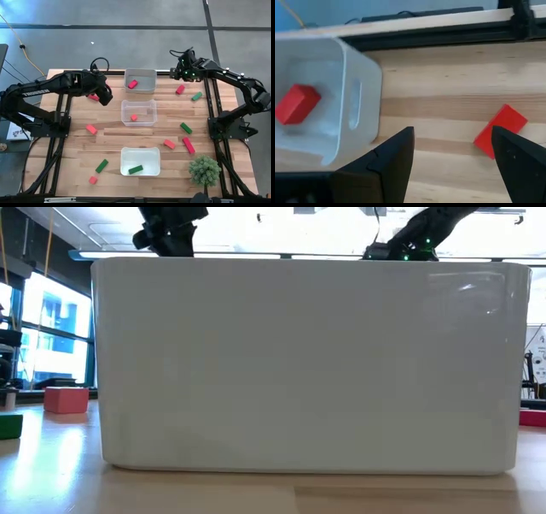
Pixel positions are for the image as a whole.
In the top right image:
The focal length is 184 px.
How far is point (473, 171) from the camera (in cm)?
23.7
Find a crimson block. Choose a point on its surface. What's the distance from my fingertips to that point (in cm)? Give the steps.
Where the fingertips would meet: at (455, 133), depth ≈ 10.9 cm
Crimson block: at (296, 103), depth ≈ 27.0 cm
Forward = object depth − fingertip depth = 27.0 − 10.9 = 16.1 cm
Right of the fingertips ≈ -22.0 cm
Down from the fingertips ≈ -1.6 cm
Total distance = √(forward² + right² + down²) = √(16.1² + (-22.0)² + (-1.6)²) = 27.3 cm
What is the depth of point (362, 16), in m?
0.284
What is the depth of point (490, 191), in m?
0.231
